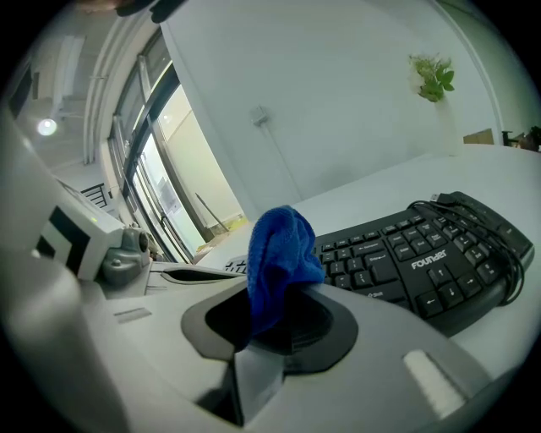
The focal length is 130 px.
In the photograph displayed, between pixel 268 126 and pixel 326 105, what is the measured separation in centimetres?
31.0

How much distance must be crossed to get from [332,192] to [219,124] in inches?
29.52

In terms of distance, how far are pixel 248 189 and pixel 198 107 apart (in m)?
0.677

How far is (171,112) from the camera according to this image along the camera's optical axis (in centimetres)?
105.7

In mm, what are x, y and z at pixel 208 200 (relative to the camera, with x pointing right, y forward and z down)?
(-712, 1340, -152)

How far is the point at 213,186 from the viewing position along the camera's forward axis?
124.1 cm

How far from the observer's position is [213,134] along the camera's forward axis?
2.235ft

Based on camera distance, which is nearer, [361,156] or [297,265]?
[297,265]

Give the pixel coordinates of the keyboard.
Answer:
[423,262]

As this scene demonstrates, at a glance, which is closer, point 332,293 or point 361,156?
point 332,293

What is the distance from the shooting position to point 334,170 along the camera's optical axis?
0.582 m

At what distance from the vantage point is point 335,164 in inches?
22.43

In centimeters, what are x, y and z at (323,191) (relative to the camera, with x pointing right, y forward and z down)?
(27.0, 63.8, -12.0)

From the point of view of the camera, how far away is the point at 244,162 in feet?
2.320

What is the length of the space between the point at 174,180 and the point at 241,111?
1275mm

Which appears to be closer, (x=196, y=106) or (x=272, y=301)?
(x=272, y=301)

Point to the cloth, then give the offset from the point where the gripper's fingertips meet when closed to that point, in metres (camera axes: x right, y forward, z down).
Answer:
(278, 253), offset (0.011, -0.028, -0.028)

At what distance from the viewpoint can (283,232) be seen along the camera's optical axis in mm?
82

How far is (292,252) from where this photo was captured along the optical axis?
80 mm
